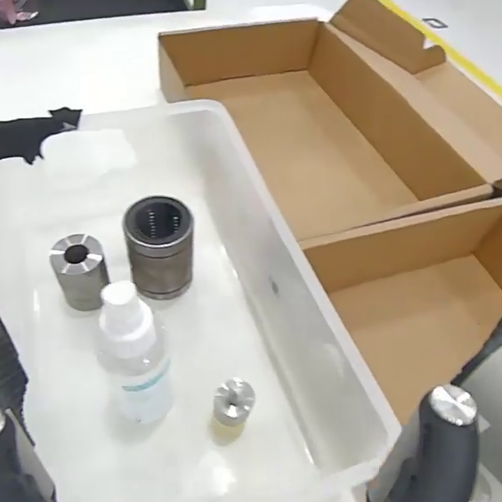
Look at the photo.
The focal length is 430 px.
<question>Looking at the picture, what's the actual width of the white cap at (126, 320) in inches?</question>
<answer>1.1 inches</answer>
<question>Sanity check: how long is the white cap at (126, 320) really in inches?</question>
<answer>1.6 inches</answer>
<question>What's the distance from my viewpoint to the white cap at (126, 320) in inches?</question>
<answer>8.5 inches</answer>
